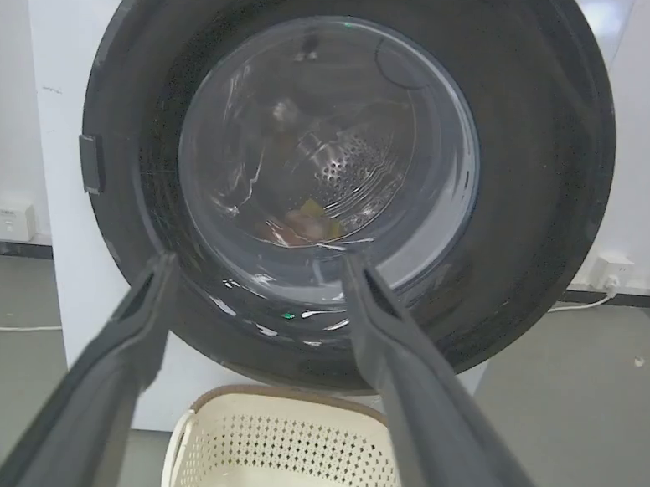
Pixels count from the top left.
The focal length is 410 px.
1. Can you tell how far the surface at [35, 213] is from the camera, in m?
Looks like 0.996 metres.
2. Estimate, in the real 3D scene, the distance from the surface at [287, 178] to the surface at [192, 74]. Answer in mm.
Estimated: 165 millimetres.
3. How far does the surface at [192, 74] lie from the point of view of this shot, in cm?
Approximately 40.8 centimetres.
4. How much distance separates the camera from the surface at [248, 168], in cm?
Roughly 49.3 centimetres from the viewpoint.
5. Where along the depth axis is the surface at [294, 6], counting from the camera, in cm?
It's about 38.6 centimetres away.
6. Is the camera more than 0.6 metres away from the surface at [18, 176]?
Yep
